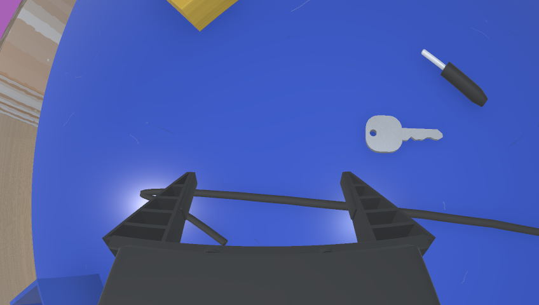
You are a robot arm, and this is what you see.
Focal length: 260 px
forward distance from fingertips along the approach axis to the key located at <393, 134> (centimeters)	1.9
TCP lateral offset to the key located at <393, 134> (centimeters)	6.9 to the right
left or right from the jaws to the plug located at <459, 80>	right
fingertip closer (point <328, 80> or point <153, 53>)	point <328, 80>
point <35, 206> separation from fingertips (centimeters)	32.3
